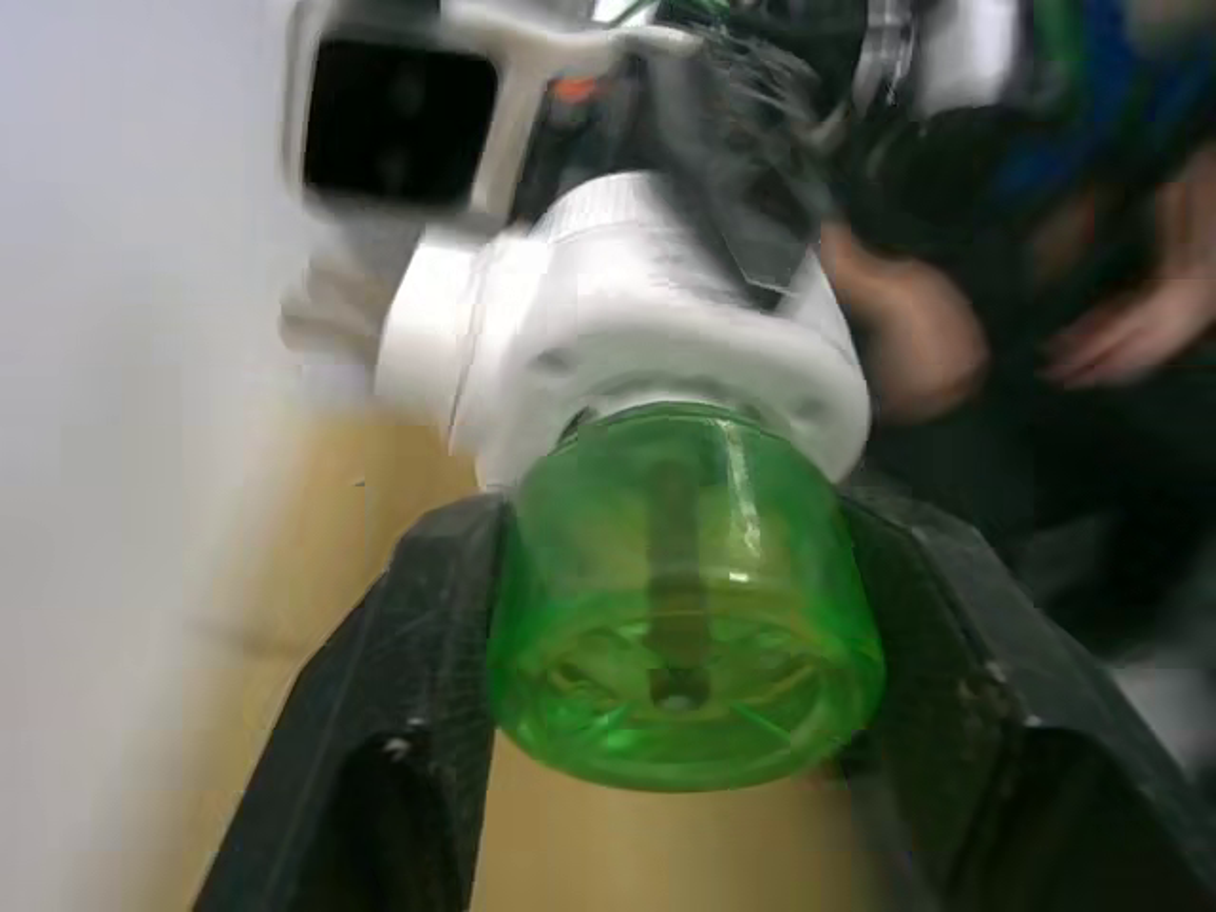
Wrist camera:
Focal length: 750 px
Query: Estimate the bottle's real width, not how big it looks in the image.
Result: 0.040 m.
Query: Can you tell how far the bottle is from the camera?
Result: 0.074 m.
